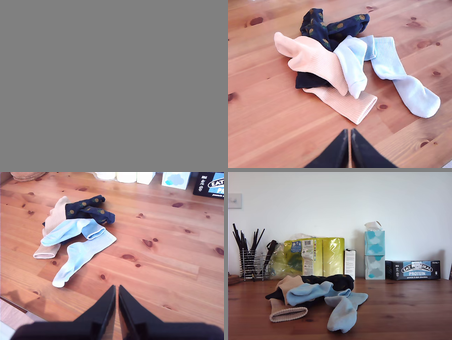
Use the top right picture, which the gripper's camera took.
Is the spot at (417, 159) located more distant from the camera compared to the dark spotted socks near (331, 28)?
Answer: no
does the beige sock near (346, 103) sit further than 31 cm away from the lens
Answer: yes
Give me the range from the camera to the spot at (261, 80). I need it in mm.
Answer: approximately 438 mm
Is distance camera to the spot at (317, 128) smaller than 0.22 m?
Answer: no
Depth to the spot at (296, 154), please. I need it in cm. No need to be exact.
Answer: approximately 35 cm
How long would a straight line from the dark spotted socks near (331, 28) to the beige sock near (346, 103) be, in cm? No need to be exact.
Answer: approximately 18 cm
